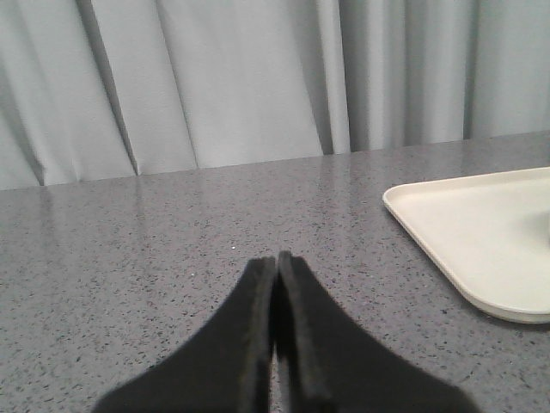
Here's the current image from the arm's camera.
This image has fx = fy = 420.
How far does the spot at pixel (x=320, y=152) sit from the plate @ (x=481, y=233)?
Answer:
32 cm
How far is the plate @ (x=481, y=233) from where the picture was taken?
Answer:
35 cm
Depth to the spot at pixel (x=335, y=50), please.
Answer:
60 cm
